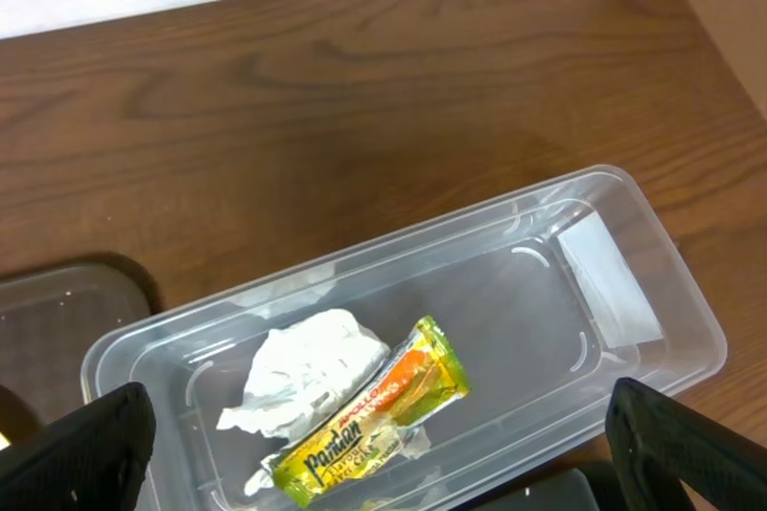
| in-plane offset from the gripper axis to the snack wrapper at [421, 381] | 30 millimetres to the right, 117 millimetres down |
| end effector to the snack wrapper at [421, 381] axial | 152 millimetres |
